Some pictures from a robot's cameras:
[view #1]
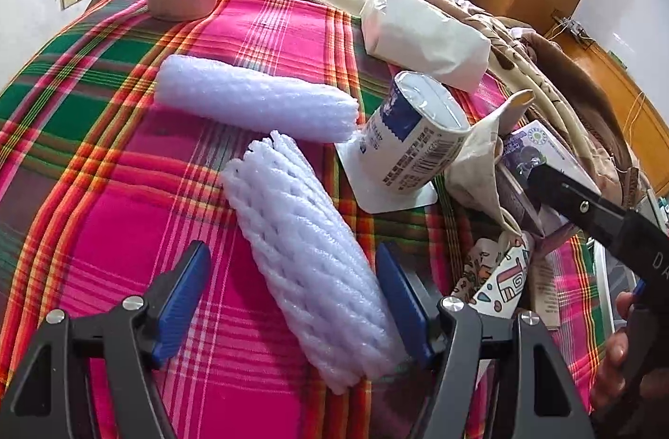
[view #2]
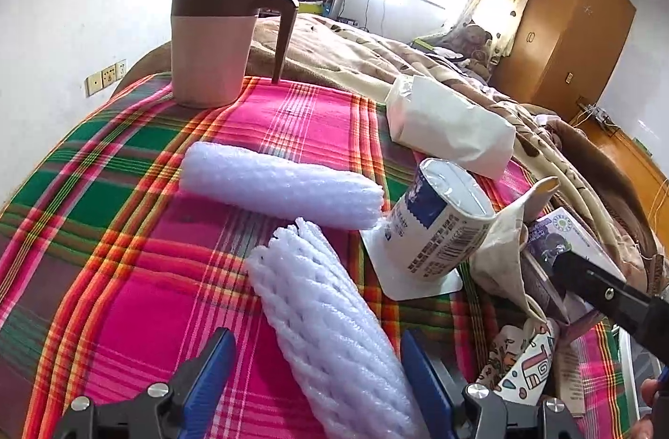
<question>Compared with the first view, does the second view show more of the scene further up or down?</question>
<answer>Up</answer>
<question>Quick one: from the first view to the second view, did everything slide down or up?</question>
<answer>Down</answer>
